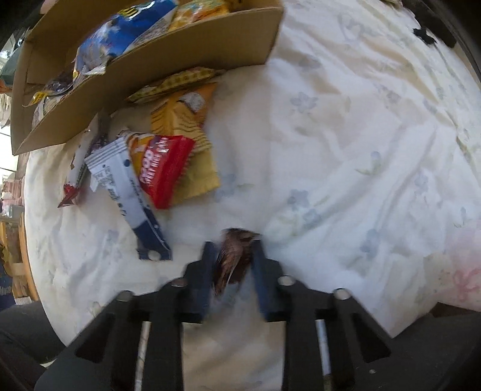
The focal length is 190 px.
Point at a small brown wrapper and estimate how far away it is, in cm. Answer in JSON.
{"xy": [234, 259], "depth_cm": 10.4}
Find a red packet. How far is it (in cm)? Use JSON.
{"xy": [165, 168], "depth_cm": 10.0}
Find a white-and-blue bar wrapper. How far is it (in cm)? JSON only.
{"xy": [126, 186], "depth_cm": 9.7}
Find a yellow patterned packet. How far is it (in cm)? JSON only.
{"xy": [180, 80], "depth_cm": 12.1}
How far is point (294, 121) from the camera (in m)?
0.123
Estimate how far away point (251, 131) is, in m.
0.128
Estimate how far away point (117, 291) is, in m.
0.127
